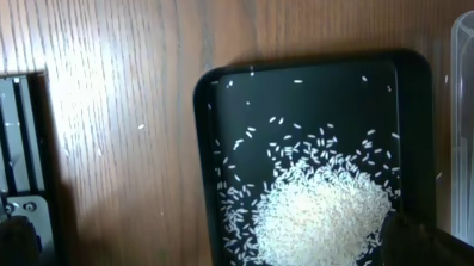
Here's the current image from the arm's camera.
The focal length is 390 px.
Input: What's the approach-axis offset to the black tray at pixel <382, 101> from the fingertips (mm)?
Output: 236
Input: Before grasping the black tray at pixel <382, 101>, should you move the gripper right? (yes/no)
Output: yes
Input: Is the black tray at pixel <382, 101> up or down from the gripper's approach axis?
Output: down
